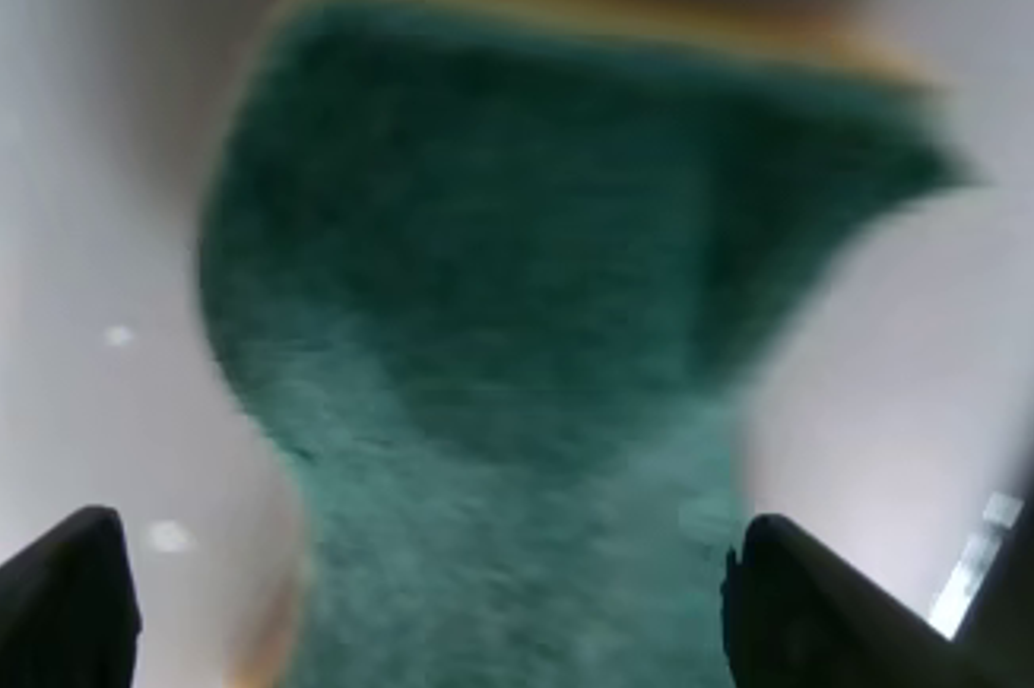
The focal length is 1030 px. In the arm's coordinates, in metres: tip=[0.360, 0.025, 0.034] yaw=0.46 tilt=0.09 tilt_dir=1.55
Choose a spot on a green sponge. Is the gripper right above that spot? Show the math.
Green sponge: pixel (540, 201)
Where the gripper would land: (420, 483)
Offset right in the image ~ 0.011 m
Offset up in the image ~ 0.033 m
Image right, in the arm's axes = (cos(yaw), sin(yaw)) = (cos(0.46), sin(0.46)) = (0.896, 0.444)
Image up, in the arm's axes = (-sin(yaw), cos(yaw)) = (-0.444, 0.896)
Move = offset right * image right + offset up * image up = 0.011 * (0.896, 0.444) + 0.033 * (-0.444, 0.896) = (-0.005, 0.034) m
Target = tip + move = (0.360, 0.025) + (-0.005, 0.034) = (0.355, 0.059) m
Distance to move = sqrt((-0.005)**2 + 0.034**2) = 0.034 m
Lined up (within 0.02 m)? 0.034 >= 0.02, so no
